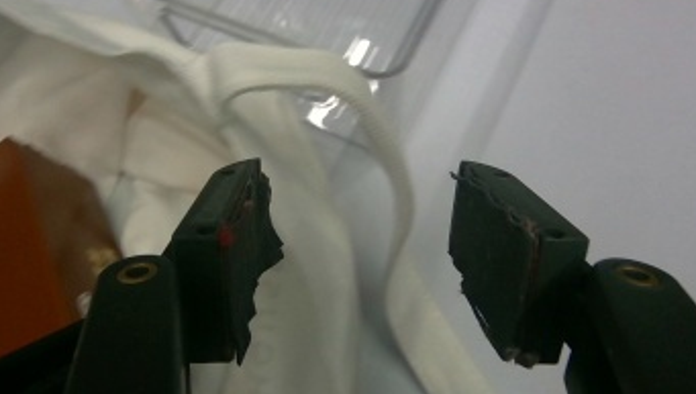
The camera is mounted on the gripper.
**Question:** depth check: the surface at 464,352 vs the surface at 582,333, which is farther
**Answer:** surface at 464,352

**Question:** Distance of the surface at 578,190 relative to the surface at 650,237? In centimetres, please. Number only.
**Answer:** 3.5

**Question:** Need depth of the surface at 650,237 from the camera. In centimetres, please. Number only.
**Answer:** 20.9

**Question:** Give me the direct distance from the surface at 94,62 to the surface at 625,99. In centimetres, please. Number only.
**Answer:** 26.7

